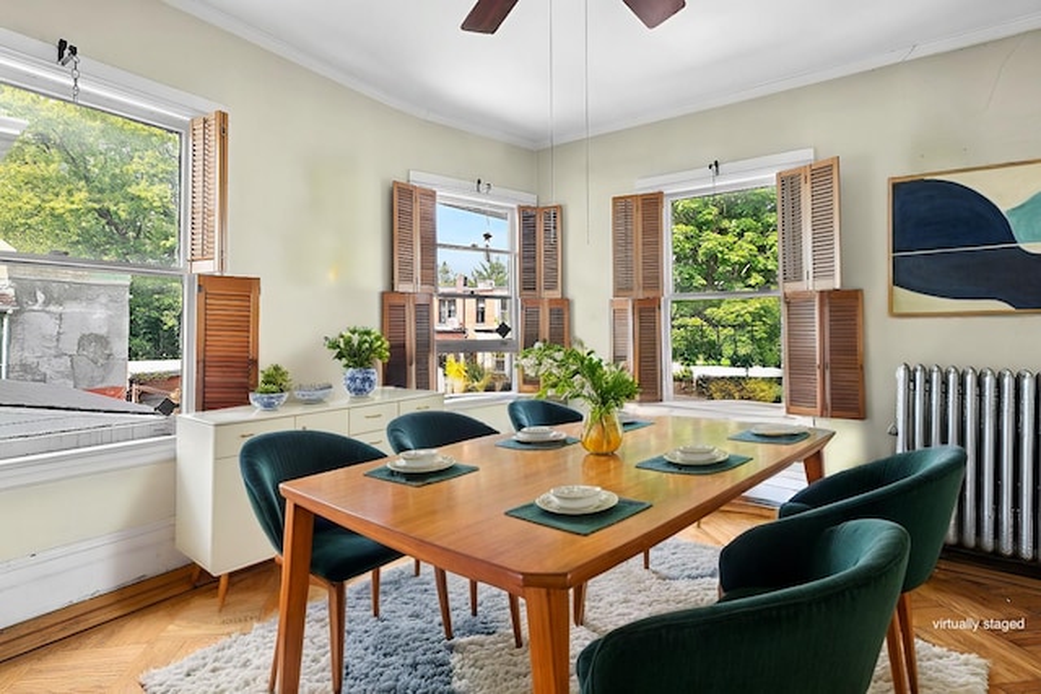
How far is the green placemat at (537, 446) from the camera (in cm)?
236.7
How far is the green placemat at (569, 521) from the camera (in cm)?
142.2
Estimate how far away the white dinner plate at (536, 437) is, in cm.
239.5
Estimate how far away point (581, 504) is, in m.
1.47
